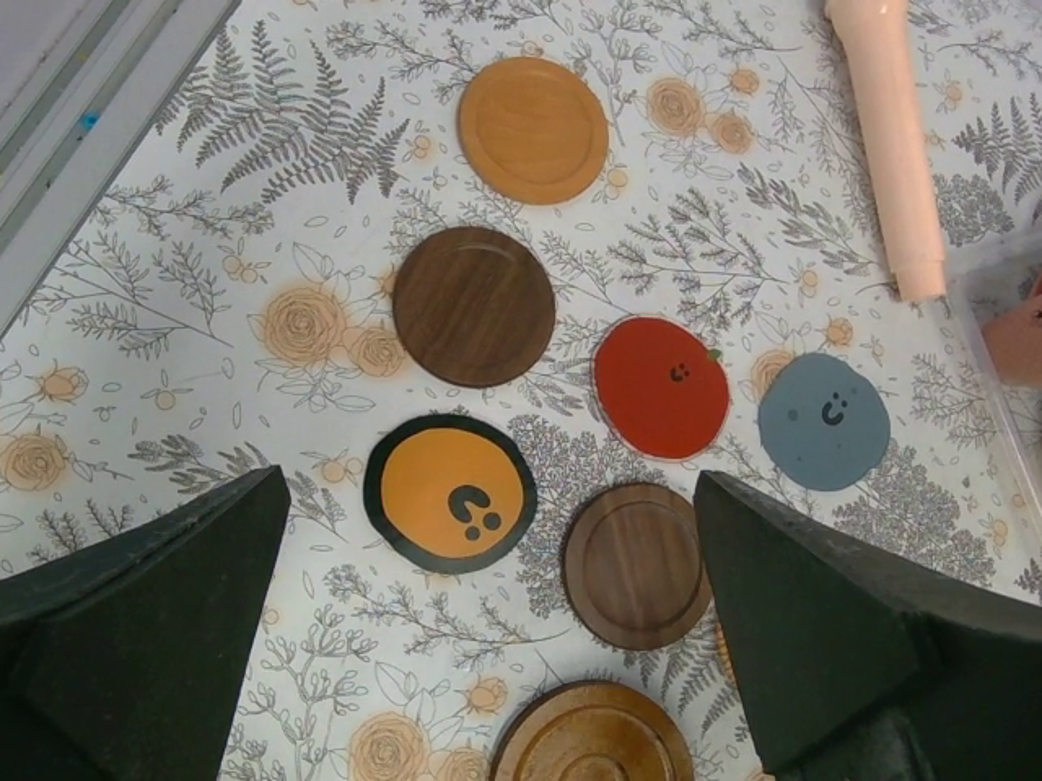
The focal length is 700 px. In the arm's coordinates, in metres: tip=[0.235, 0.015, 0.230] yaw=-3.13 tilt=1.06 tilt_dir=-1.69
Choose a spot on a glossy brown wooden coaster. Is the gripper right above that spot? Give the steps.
Glossy brown wooden coaster: at (593, 731)
Where the gripper would land: (395, 505)
Gap right in the image ≈ 0.104 m
Gap up in the image ≈ -0.115 m
Image right, in the arm's axes = (cos(yaw), sin(yaw)) = (cos(-3.13), sin(-3.13)) = (-1.000, -0.012)
Image up, in the arm's axes = (-sin(yaw), cos(yaw)) = (0.012, -1.000)
Move = gap right × image right + gap up × image up = 0.104 × (-1.000, -0.012) + (-0.115) × (0.012, -1.000) = (-0.105, 0.114) m
Target = tip + move = (0.235, 0.015) + (-0.105, 0.114) = (0.130, 0.129) m
Length of the move = √((-0.105)² + 0.114²) = 0.155 m
Lined up (within 0.02 m)? 0.155 ≥ 0.02, so no
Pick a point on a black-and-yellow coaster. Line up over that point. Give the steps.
Black-and-yellow coaster: at (450, 479)
Where the gripper would land: (395, 505)
Gap right in the image ≈ 0.028 m
Gap up in the image ≈ 0.014 m
Image right, in the arm's axes = (cos(yaw), sin(yaw)) = (cos(-3.13), sin(-3.13)) = (-1.000, -0.012)
Image up, in the arm's axes = (-sin(yaw), cos(yaw)) = (0.012, -1.000)
Move = gap right × image right + gap up × image up = 0.028 × (-1.000, -0.012) + 0.014 × (0.012, -1.000) = (-0.028, -0.014) m
Target = tip + move = (0.235, 0.015) + (-0.028, -0.014) = (0.207, 0.001) m
Length of the move = √((-0.028)² + (-0.014)²) = 0.031 m
Lined up before the move (within 0.02 m)? 0.031 ≥ 0.02, so no
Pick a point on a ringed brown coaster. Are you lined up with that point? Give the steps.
Ringed brown coaster: at (630, 560)
Where the gripper would land: (395, 505)
Gap right in the image ≈ 0.128 m
Gap up in the image ≈ -0.028 m
Image right, in the arm's axes = (cos(yaw), sin(yaw)) = (cos(-3.13), sin(-3.13)) = (-1.000, -0.012)
Image up, in the arm's axes = (-sin(yaw), cos(yaw)) = (0.012, -1.000)
Move = gap right × image right + gap up × image up = 0.128 × (-1.000, -0.012) + (-0.028) × (0.012, -1.000) = (-0.128, 0.026) m
Target = tip + move = (0.235, 0.015) + (-0.128, 0.026) = (0.107, 0.041) m
Length of the move = √((-0.128)² + 0.026²) = 0.131 m
Lined up (within 0.02 m)? 0.131 ≥ 0.02, so no
